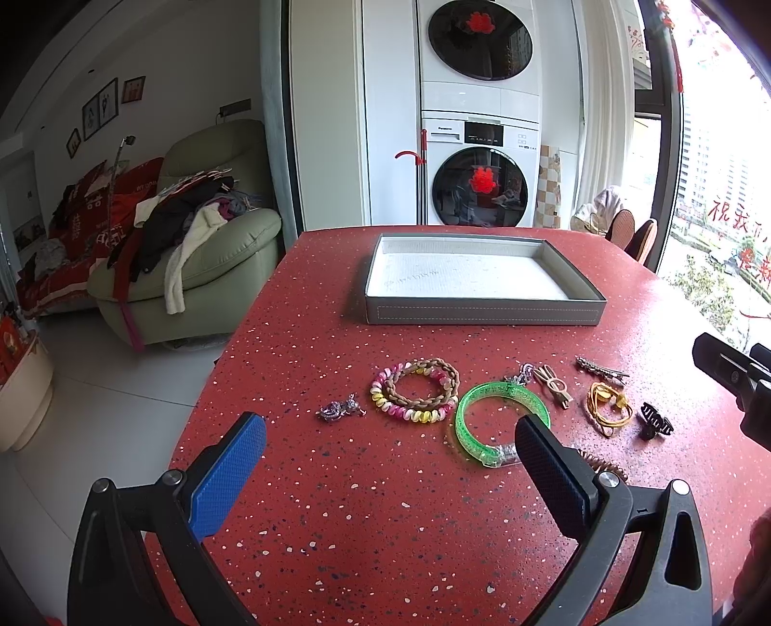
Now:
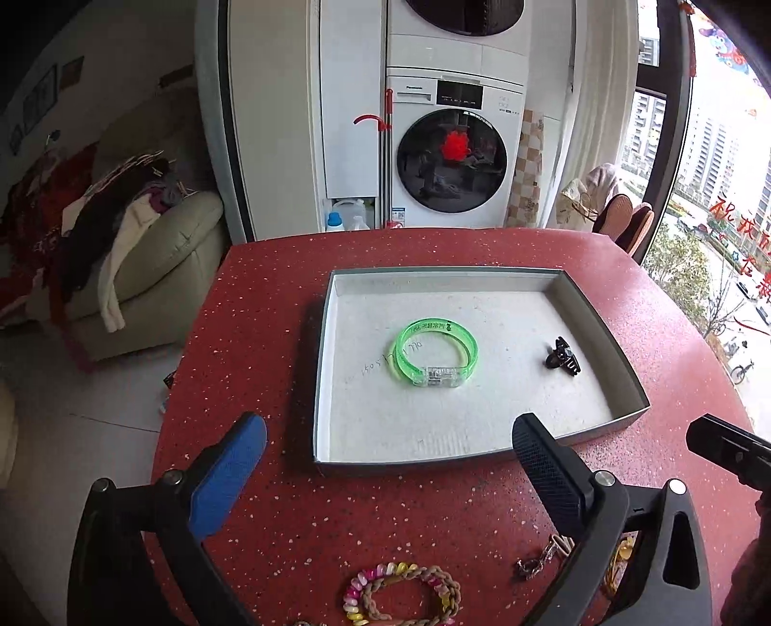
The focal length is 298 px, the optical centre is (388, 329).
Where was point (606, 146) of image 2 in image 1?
[613, 171]
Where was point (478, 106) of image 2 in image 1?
[500, 144]
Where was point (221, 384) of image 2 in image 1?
[299, 290]
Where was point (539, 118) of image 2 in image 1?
[555, 152]
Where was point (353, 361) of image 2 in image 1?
[392, 278]
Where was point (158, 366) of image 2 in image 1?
[208, 355]
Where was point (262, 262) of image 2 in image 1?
[327, 240]
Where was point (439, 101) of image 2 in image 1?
[466, 140]
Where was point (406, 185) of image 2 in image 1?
[440, 215]
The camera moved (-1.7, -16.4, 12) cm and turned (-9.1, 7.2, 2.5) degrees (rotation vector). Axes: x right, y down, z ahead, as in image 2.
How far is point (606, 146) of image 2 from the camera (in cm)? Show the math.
Match in image 1: (613, 171)
Lens distortion: too large to triangulate
Depth by eye: about 80.9 cm
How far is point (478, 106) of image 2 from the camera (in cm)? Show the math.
Match in image 1: (500, 144)
Lens distortion: too large to triangulate
Depth by eye: about 93.8 cm
